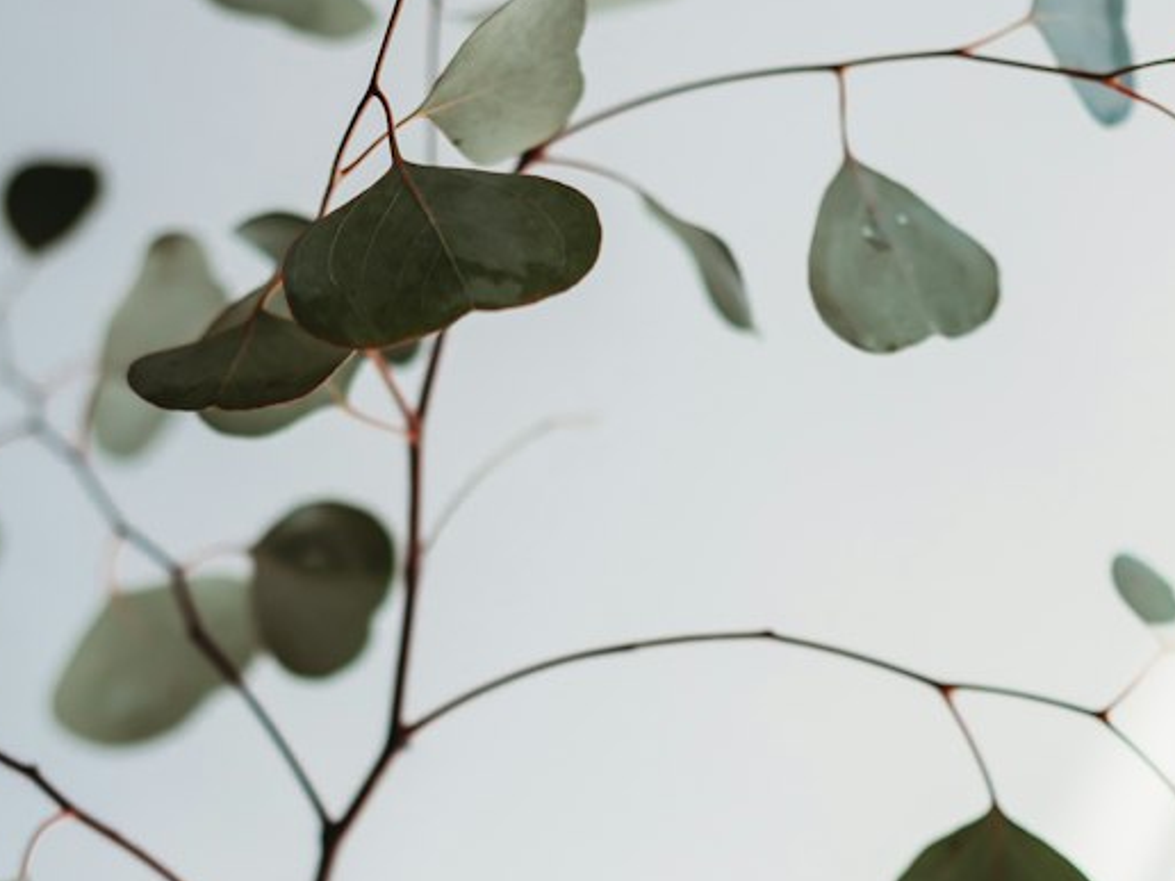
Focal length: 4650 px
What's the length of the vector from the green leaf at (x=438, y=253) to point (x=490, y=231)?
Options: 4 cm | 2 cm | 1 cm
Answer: 1 cm
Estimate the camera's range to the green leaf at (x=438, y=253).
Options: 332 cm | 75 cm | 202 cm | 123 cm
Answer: 75 cm
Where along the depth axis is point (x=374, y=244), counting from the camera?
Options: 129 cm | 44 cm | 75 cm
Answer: 75 cm
